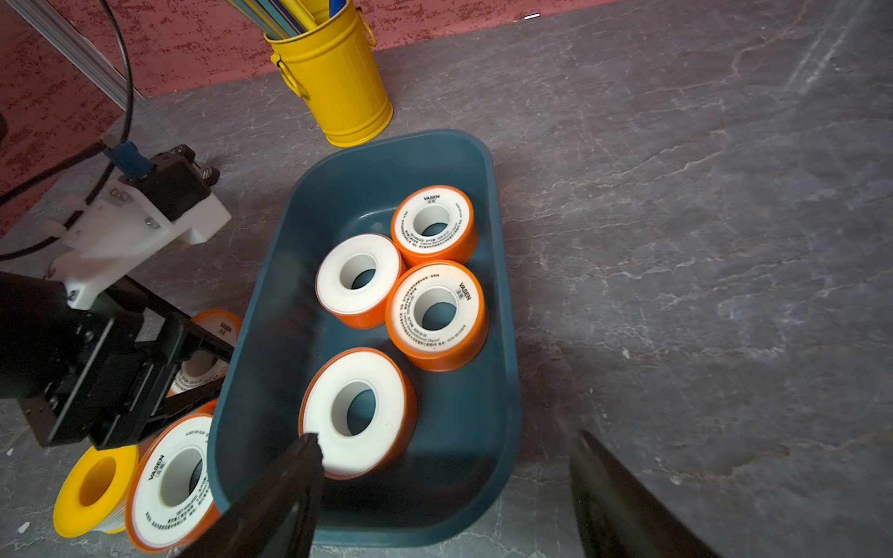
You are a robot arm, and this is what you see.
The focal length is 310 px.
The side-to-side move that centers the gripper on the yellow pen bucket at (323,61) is 4.6 inches to the left.
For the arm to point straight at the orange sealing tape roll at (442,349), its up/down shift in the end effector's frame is 1.6 inches down.
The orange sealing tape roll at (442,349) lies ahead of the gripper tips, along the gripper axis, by 3.8 inches.
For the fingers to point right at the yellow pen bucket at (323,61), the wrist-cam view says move up.
